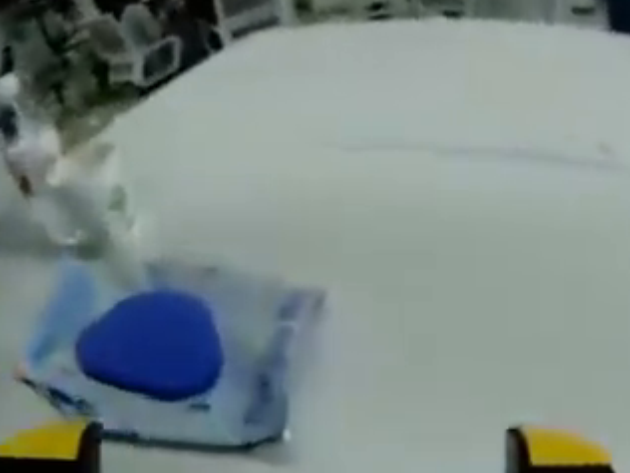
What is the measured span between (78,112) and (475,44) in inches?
159.58

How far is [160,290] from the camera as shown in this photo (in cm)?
27.5

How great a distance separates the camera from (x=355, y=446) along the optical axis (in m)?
0.183

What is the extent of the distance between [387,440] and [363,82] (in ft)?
1.567

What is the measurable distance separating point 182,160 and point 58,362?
0.919 ft

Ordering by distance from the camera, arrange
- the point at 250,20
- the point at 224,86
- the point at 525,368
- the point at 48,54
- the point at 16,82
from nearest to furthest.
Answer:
the point at 525,368
the point at 16,82
the point at 224,86
the point at 250,20
the point at 48,54

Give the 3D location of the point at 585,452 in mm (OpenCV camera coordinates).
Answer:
(67, 52, 78)

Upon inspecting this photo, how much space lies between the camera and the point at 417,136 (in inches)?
15.77

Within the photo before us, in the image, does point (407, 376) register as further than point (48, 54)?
No

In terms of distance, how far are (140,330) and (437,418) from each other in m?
0.185

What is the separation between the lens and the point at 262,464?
182mm

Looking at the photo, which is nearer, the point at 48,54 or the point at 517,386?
the point at 517,386

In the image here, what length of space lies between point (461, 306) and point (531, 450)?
6.16 inches

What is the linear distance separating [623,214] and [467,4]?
4.838 feet

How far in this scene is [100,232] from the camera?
0.324m

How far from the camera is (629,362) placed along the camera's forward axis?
0.178m

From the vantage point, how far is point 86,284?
0.295m

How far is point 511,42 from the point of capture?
621 mm

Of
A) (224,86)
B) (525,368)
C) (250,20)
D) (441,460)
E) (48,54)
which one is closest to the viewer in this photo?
(441,460)

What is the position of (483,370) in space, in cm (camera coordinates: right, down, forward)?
(8.9, 6.9, 20.1)

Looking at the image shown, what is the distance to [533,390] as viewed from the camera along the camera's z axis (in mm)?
184

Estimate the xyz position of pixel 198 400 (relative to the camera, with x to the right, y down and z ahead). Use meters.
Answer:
(-0.063, 0.089, 0.212)

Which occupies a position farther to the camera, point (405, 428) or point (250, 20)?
point (250, 20)
